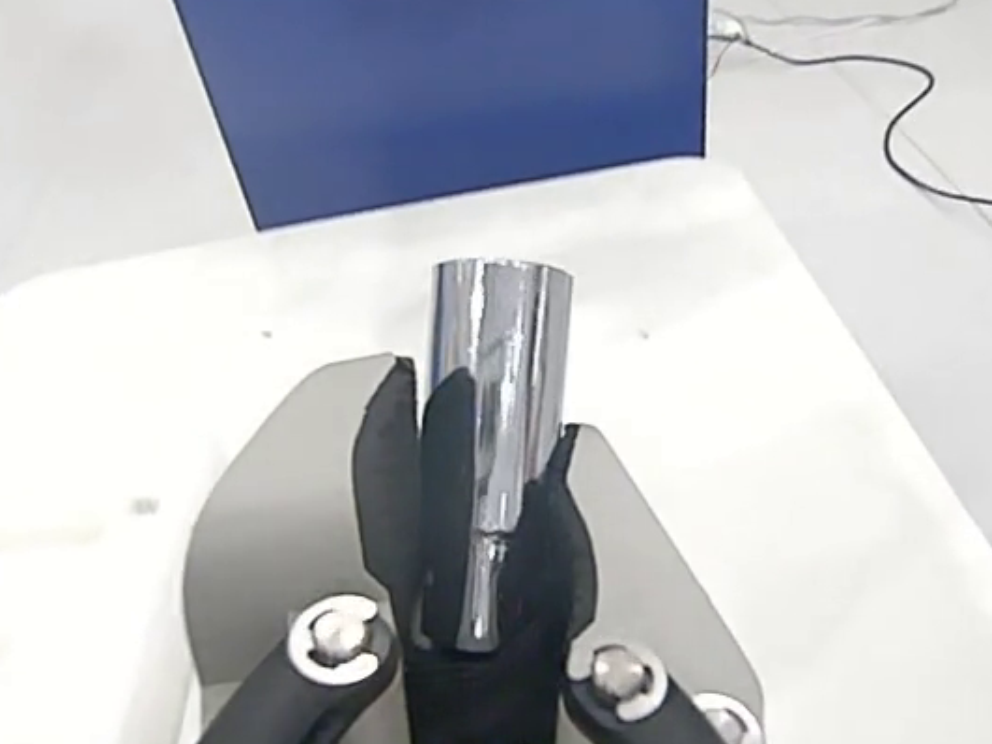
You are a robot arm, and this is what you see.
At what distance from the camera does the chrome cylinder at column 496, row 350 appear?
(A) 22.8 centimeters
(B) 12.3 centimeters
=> B
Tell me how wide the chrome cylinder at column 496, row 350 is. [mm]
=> 17 millimeters
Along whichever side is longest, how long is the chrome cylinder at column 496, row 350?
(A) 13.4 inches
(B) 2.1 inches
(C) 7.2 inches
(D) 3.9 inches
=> B
